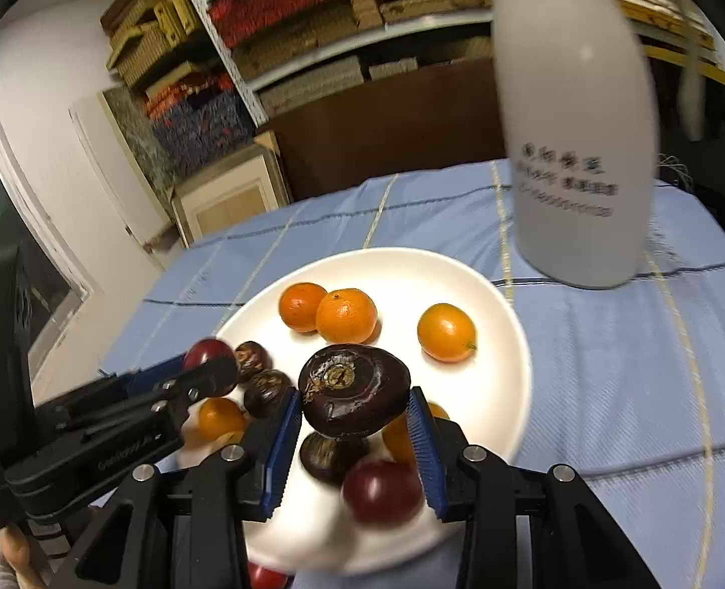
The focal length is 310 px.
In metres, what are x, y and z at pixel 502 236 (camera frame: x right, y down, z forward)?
(0.142, -0.061, 0.289)

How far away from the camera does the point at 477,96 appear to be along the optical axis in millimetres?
752

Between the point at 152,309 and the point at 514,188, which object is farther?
the point at 152,309

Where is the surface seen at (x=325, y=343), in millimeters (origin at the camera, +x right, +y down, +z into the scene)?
(-31, 41, 255)

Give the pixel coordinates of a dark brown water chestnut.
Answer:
(353, 389)

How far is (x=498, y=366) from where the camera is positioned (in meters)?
0.172

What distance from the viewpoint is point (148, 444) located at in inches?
3.21

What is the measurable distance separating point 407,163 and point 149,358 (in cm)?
91.3

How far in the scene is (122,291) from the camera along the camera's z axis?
41.70 inches

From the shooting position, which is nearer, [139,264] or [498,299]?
[498,299]

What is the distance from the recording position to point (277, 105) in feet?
3.153

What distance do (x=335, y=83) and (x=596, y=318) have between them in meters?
1.043

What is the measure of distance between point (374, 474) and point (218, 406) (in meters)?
0.129

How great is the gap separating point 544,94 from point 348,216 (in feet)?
1.029

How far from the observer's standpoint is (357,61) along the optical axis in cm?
80.8

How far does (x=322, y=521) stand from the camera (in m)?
0.145

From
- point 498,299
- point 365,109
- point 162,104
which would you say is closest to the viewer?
point 498,299

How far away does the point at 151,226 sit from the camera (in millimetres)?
1195

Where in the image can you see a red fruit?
(268, 580)
